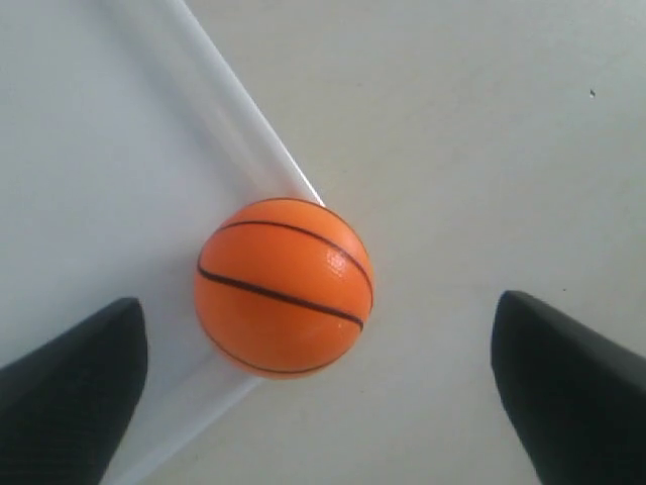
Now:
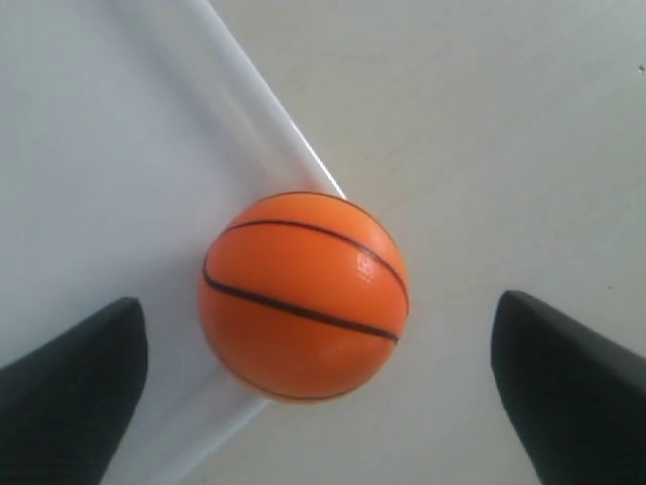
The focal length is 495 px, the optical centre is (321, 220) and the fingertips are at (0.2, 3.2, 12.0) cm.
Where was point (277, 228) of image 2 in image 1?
[262, 227]
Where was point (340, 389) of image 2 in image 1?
[316, 364]
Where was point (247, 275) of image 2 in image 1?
[237, 266]
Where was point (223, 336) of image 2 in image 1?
[216, 319]
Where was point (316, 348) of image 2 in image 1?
[296, 328]
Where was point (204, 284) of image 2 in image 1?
[199, 276]
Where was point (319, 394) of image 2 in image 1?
[299, 369]
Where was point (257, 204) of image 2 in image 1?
[246, 208]
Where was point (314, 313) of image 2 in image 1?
[294, 299]
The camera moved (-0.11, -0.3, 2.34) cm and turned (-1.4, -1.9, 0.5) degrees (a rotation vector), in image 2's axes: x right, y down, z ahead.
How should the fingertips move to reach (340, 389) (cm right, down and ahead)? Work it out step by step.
In image 1: (316, 364)
Lens distortion: small
With the camera's turn undone = (316, 364) rotated by (1.4, 1.9, -0.5) degrees = (334, 351)
Parallax in y = 351 - 389 = -38 px
Pixels from centre = 351 - 220 = 131 px
Depth = (focal length · move down - pixels from centre · move ahead) / parallax = (495 · (-0.3) - 131 · 2.34) / (-38) = (-148.5 - 306.54) / (-38) = -455.04 / (-38) = 12.0 cm
Right of the camera = (x - centre x) · depth / focal length = (340 - 321) · 12.0 / 495 = 0.5 cm
Down from the camera = (y - centre y) · depth / focal length = (389 - 220) · 12.0 / 495 = 4.1 cm
From the fingertips = (right, down, depth) - fingertips = (0.5, 4.1, 12.0) - (0.2, 3.2, 12.0) = (0.3, 0.9, 0.0) cm
Would closing now pinch that exact spot? yes
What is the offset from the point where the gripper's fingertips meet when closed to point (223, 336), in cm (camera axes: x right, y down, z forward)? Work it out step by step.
In image 1: (216, 319)
Lens distortion: small
With the camera's turn undone = (216, 319) rotated by (1.4, 1.9, -0.5) degrees = (234, 307)
Parallax in y = 307 - 336 = -29 px
Pixels from centre = 307 - 220 = 87 px
Depth = (focal length · move down - pixels from centre · move ahead) / parallax = (495 · (-0.3) - 87 · 2.34) / (-29) = (-148.5 - 203.58) / (-29) = -352.08 / (-29) = 12.1 cm
Right of the camera = (x - centre x) · depth / focal length = (223 - 321) · 12.1 / 495 = -2.4 cm
Down from the camera = (y - centre y) · depth / focal length = (336 - 220) · 12.1 / 495 = 2.8 cm
From the fingertips = (right, down, depth) - fingertips = (-2.4, 2.8, 12.1) - (0.2, 3.2, 12.0) = (-2.6, -0.4, 0.1) cm
Would closing now pinch that exact spot? maybe
